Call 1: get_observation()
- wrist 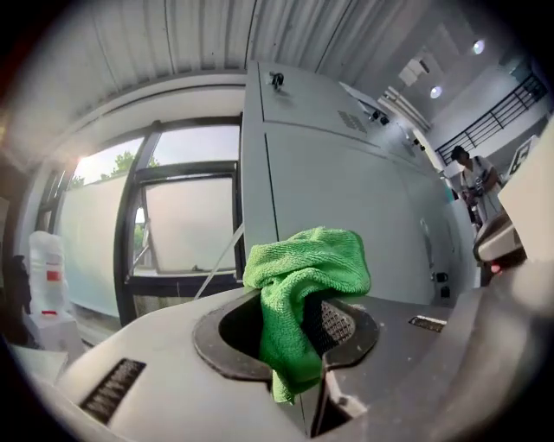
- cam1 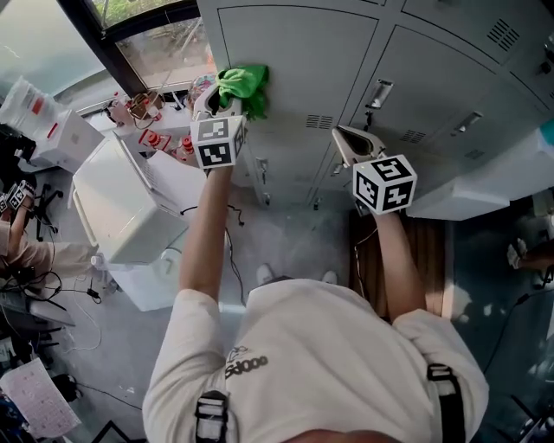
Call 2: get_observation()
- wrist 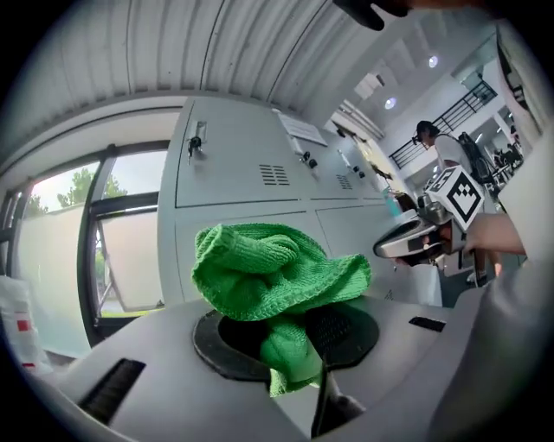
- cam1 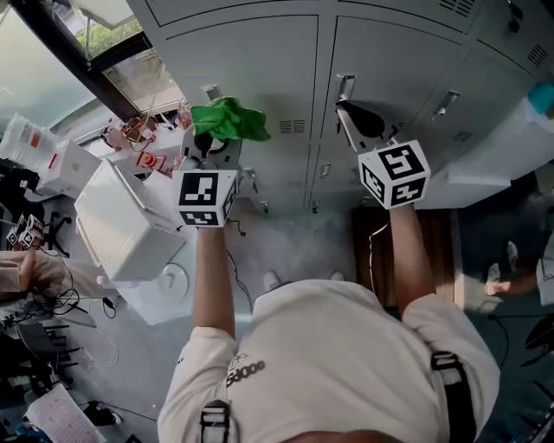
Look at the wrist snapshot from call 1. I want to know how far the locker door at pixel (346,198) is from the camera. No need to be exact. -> 156 mm
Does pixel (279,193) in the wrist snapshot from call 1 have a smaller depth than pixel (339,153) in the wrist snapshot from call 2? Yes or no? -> yes
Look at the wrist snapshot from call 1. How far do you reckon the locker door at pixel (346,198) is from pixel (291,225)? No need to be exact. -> 86 mm
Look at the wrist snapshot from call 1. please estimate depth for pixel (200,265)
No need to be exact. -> 869 mm
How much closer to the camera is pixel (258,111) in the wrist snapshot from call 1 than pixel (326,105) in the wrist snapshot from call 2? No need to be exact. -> 1015 mm
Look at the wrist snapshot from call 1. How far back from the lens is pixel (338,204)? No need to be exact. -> 150 mm
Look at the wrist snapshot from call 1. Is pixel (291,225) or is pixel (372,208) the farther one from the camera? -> pixel (372,208)
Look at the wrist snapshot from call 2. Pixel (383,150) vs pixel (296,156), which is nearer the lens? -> pixel (296,156)
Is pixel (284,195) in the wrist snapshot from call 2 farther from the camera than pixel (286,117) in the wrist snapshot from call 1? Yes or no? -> yes
